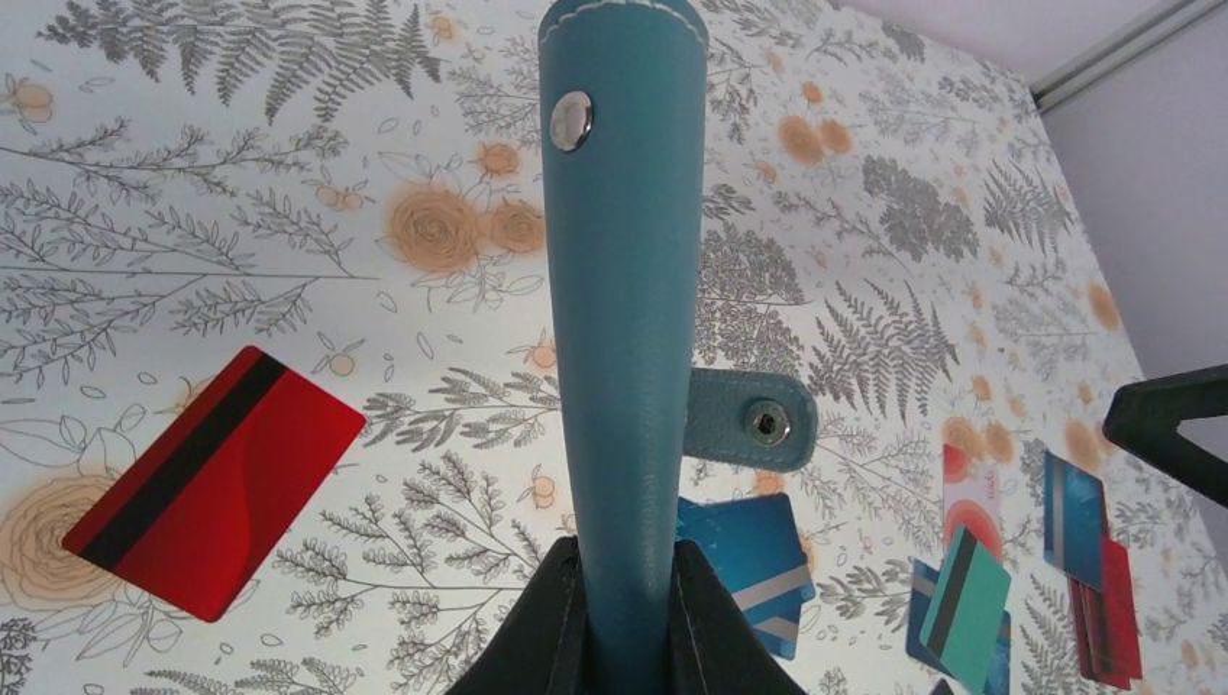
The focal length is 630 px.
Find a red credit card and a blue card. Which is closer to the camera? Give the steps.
Red credit card: at (190, 520), depth ~ 21.4 cm
Blue card: at (1076, 529), depth ~ 44.7 cm
Compare the depths: 21.4 < 44.7
Closer: red credit card
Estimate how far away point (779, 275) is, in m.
0.390
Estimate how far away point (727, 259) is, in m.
0.374
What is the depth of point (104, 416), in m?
0.212
